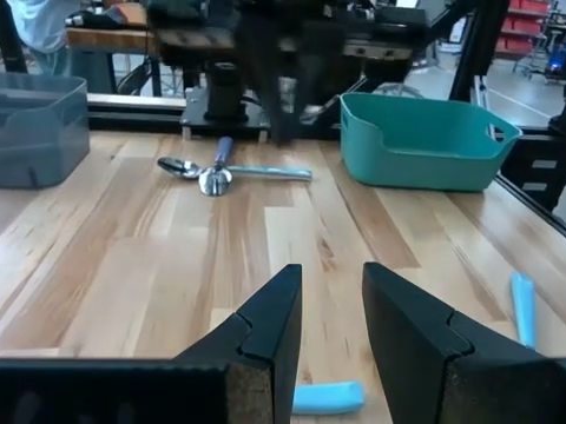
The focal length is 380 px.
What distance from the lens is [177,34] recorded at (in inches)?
9.93

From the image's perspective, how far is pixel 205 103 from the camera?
61.6cm

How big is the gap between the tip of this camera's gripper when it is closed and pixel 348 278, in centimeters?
20.7

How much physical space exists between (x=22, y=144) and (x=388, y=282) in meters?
0.404

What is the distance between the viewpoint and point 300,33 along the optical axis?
23.8 cm

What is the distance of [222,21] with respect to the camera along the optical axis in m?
0.242

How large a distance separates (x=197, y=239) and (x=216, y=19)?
181 millimetres

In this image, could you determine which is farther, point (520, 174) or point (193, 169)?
point (520, 174)

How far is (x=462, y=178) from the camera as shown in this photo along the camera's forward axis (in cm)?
44.2

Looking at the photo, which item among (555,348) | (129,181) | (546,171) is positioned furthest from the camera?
(546,171)

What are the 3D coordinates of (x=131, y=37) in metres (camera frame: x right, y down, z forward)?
(-0.545, -0.631, 1.402)

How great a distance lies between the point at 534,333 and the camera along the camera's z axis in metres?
0.264

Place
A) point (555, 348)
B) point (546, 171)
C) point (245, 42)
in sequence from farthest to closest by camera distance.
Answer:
point (546, 171) → point (555, 348) → point (245, 42)

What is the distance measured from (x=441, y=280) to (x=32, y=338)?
29.8 centimetres

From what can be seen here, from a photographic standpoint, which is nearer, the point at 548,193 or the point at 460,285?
the point at 460,285

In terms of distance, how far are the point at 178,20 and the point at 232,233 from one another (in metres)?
0.180

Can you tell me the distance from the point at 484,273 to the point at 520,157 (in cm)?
39.4

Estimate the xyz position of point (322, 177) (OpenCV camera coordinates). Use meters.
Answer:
(0.049, -0.043, 0.471)

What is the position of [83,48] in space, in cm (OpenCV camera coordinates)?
(-73.5, -60.2, 144.0)

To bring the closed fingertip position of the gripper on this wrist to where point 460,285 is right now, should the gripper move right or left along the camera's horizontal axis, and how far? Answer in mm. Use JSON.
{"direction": "right", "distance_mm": 133}

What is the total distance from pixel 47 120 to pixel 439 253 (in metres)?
0.393

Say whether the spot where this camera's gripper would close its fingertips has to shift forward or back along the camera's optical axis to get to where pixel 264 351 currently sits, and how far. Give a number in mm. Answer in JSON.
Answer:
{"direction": "back", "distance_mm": 50}

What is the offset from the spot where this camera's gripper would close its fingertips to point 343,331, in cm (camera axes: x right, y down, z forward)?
(2.6, 6.3, 15.2)

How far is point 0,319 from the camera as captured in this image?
25.3 cm

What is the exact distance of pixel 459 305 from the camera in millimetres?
289

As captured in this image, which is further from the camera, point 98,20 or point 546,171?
point 98,20

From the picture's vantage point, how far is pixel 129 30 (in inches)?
57.27
